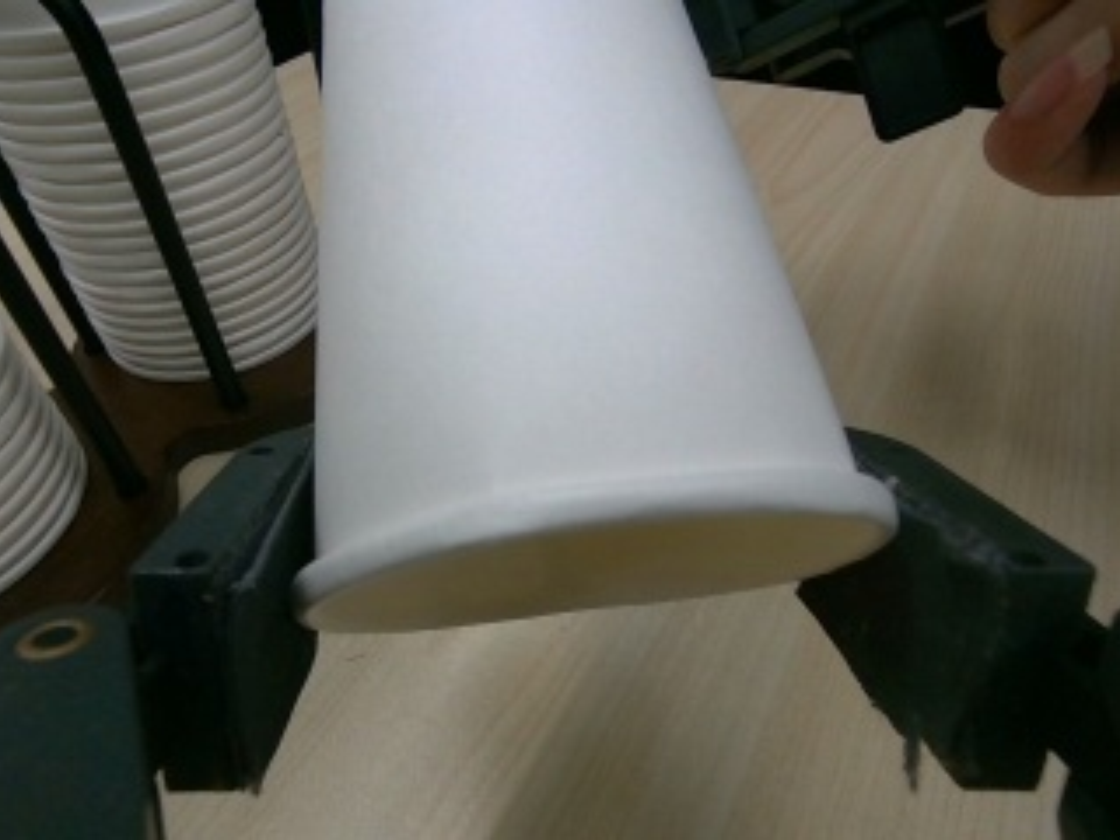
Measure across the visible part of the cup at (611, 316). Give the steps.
Actual size ~ 4.6 cm
Opposite edges: (320, 316), (799, 316)
Size in the image = 799 - 320 = 479 px
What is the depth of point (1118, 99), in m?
0.152
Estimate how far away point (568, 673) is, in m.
0.162
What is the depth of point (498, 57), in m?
0.071
